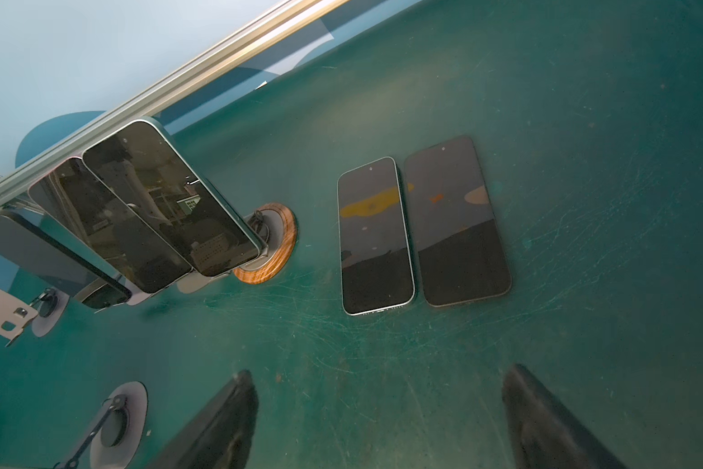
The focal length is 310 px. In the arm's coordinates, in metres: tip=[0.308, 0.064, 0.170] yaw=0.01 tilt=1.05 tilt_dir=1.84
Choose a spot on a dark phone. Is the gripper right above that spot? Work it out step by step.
Dark phone: pixel (134, 161)
Going straight down, the gripper lands at: (459, 391)
Gap right in the picture ≈ -0.209 m
Gap up in the picture ≈ 0.150 m
Picture right, in the arm's axes = (cos(yaw), sin(yaw)) = (cos(0.01), sin(0.01)) = (1.000, 0.010)
Picture up, in the arm's axes = (-sin(yaw), cos(yaw)) = (-0.010, 1.000)
Move = gap right * picture right + gap up * picture up = -0.209 * (1.000, 0.010) + 0.150 * (-0.010, 1.000) = (-0.210, 0.148) m
Target = tip + move = (0.308, 0.064) + (-0.210, 0.148) = (0.098, 0.212) m
Distance to move = sqrt((-0.210)^2 + 0.148^2) = 0.257 m
Lined up (within 0.02 m)? 0.257 >= 0.02, so no
